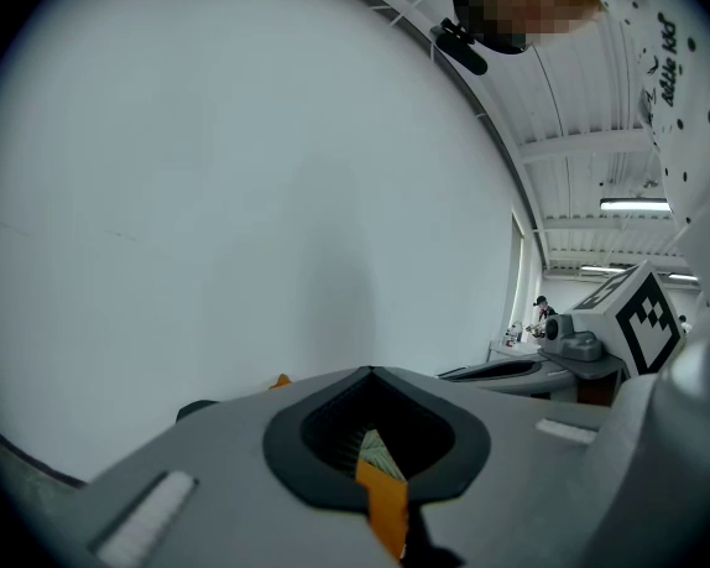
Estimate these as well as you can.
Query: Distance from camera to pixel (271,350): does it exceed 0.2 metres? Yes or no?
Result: Yes.
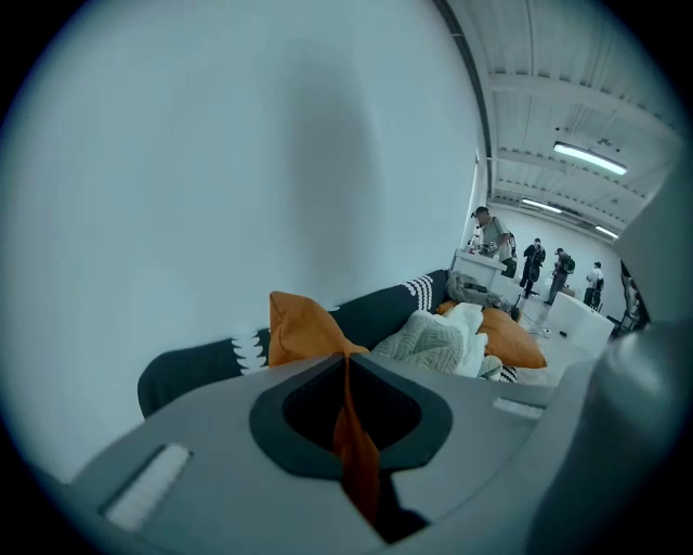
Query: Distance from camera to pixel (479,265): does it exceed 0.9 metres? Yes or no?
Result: Yes.
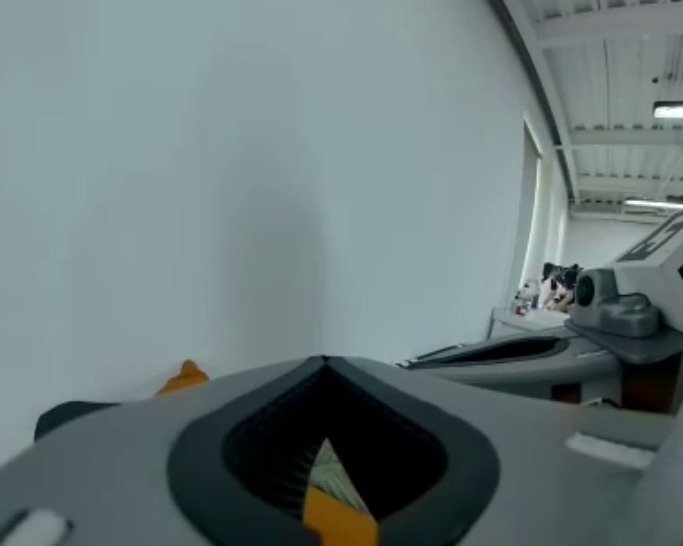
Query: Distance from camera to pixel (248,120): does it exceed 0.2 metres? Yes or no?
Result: Yes.
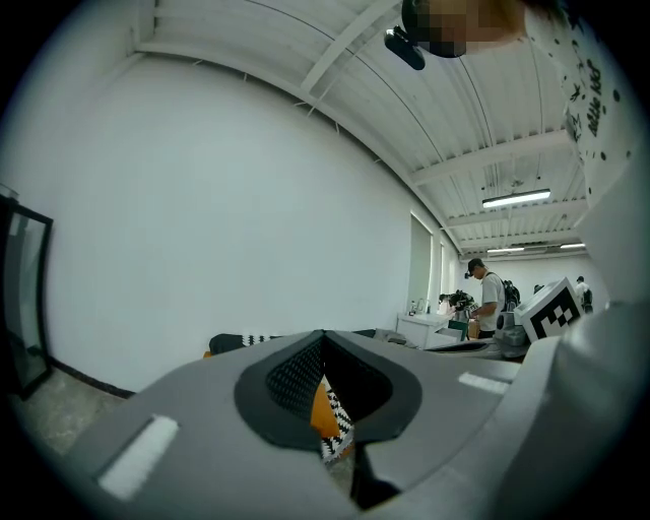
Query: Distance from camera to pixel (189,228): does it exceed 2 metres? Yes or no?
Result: No.
